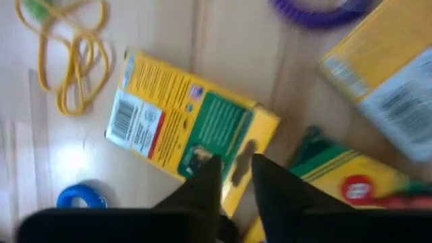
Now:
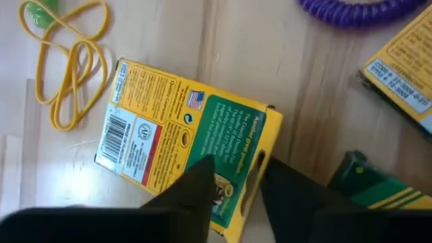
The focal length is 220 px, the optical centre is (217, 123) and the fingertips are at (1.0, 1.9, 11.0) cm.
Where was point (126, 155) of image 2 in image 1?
[134, 134]
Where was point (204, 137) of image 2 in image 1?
[201, 124]
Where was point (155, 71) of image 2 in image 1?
[161, 64]
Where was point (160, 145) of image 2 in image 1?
[164, 128]
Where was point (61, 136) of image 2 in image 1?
[70, 121]
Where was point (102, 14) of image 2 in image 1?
[99, 10]
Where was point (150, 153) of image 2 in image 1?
[155, 133]
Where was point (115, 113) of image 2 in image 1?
[124, 98]
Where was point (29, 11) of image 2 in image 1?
[24, 4]
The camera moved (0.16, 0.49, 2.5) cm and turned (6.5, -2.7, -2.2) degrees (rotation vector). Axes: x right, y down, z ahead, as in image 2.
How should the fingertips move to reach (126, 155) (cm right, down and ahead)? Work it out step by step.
In image 1: (134, 134)
Lens distortion: small
With the camera's turn undone = (134, 134) rotated by (-6.5, 2.7, 2.2) degrees = (144, 156)
Parallax in x = 144 - 126 = 18 px
Pixels from centre = 144 - 217 = -73 px
Depth = (focal length * move right - pixels from centre * move ahead) / parallax = (220 * 0.16 - (-73) * 2.5) / 18 = (35.2 - (-182.5)) / 18 = 217.7 / 18 = 12.1 cm
Right of the camera = (x - centre x) * depth / focal length = (126 - 217) * 12.1 / 220 = -5.0 cm
Down from the camera = (y - centre y) * depth / focal length = (155 - 123) * 12.1 / 220 = 1.8 cm
From the fingertips = (right, down, depth) - fingertips = (-5.0, 1.8, 12.1) - (1.0, 1.9, 11.0) = (-6.0, -0.1, 1.1) cm
Between the fingers? no
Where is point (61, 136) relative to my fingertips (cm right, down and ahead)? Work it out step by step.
In image 1: (70, 121)
Lens distortion: small
With the camera's turn undone = (70, 121) rotated by (-6.5, 2.7, 2.2) degrees = (84, 140)
Parallax in x = 84 - 61 = 23 px
Pixels from centre = 84 - 217 = -133 px
Depth = (focal length * move right - pixels from centre * move ahead) / parallax = (220 * 0.16 - (-133) * 2.5) / 23 = (35.2 - (-332.5)) / 23 = 367.7 / 23 = 16.0 cm
Right of the camera ~ -11.5 cm
Down from the camera ~ 1.0 cm
From the fingertips = (right, down, depth) - fingertips = (-11.5, 1.0, 16.0) - (1.0, 1.9, 11.0) = (-12.5, -0.9, 5.0) cm
Between the fingers? no
